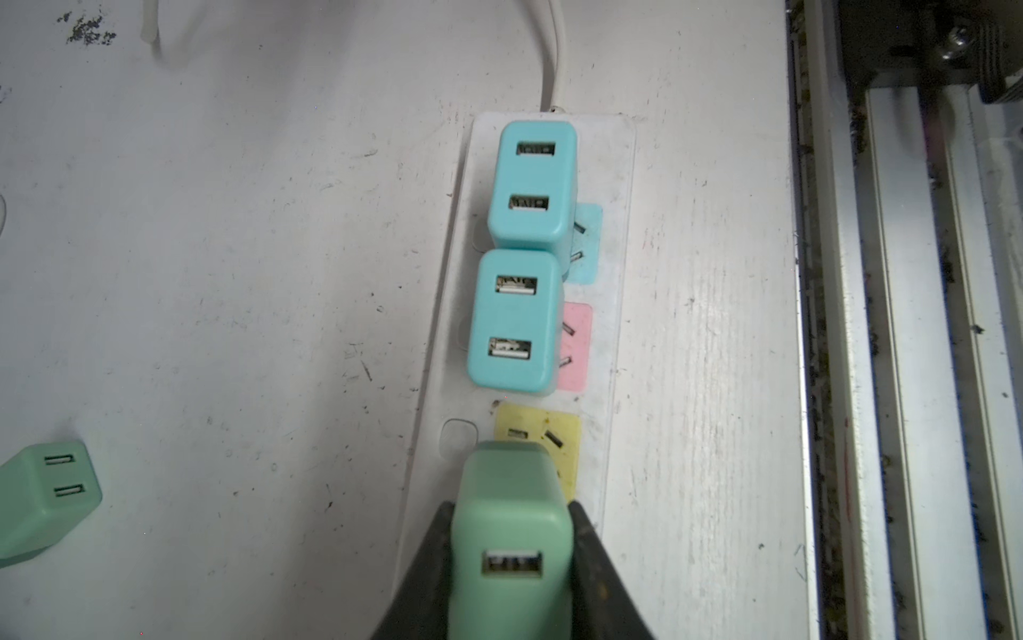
Input: If a fog effect that thickens with distance were added to this image, which of the green plug at (513, 521) or the teal plug at (520, 292) would stay more clearly visible?
Output: the green plug
Input: Flicking between left and right images of a stereo camera here, which would appear to jump less: the power strip at (460, 405) or the green plug at (513, 521)?
Output: the power strip
